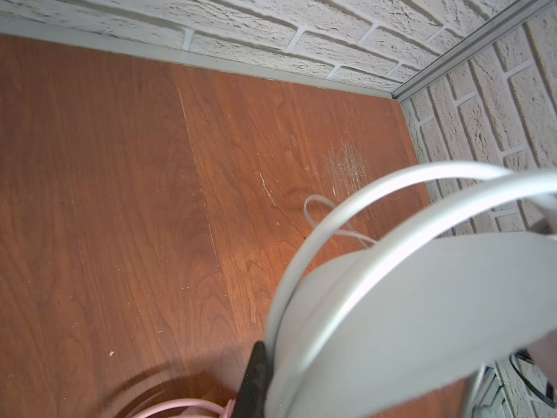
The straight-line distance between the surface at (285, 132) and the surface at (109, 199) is 28 centimeters.
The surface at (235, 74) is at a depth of 38 centimeters.
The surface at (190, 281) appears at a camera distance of 27 centimeters.
